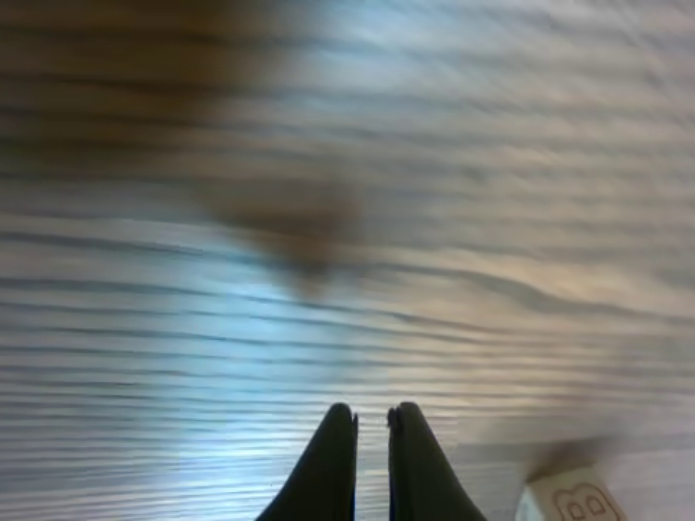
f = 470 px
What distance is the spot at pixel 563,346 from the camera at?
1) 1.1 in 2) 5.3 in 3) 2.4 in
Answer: 2
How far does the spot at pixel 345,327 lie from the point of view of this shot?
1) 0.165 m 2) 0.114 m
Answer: 2
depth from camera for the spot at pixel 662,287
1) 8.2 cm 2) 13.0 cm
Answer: 2
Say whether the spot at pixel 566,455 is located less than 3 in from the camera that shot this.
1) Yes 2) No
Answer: 2
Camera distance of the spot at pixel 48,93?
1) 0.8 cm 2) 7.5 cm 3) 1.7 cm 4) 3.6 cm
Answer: 2
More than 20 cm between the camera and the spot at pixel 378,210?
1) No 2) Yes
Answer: 1
